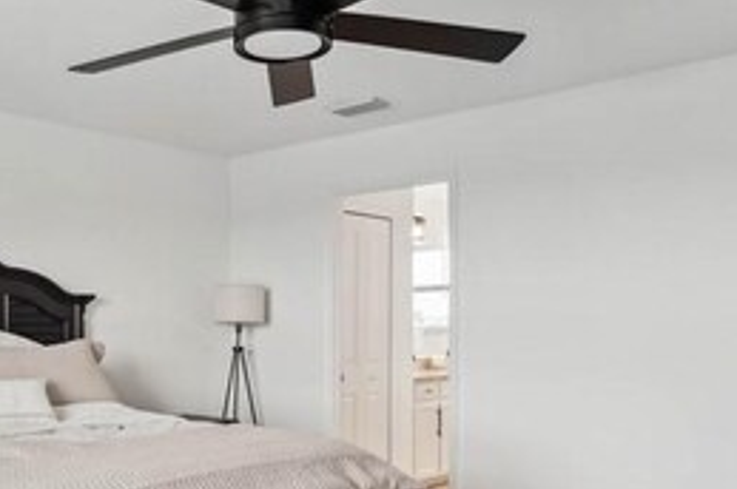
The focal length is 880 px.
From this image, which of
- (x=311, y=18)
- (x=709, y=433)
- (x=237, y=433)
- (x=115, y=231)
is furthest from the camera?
(x=115, y=231)

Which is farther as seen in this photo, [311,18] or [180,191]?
[180,191]

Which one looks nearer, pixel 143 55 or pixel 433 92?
pixel 143 55

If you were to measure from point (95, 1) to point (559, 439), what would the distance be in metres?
3.00

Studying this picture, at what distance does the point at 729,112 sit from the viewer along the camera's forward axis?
4.21 m

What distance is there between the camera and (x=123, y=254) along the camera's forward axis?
201 inches

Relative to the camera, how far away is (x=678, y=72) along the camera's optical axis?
4344mm

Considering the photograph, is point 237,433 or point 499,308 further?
point 499,308

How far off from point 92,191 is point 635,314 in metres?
2.90

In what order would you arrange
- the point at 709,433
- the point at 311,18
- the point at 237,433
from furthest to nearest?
1. the point at 709,433
2. the point at 237,433
3. the point at 311,18

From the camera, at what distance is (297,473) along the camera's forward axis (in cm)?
286

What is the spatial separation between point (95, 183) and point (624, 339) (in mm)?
2895

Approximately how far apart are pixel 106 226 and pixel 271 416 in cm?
165

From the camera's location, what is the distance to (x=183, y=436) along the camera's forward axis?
3157mm

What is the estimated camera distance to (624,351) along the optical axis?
14.4 ft

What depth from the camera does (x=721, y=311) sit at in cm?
416

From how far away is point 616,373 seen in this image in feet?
14.5

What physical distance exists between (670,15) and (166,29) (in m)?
1.85

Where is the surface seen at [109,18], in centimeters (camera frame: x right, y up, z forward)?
(-96, 83, 318)

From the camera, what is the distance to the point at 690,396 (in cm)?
421

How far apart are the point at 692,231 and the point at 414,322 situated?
301 cm

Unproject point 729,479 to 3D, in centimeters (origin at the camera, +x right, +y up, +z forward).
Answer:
(148, -101, 408)

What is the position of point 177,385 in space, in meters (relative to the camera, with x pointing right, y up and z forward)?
(-1.20, -0.89, 5.38)
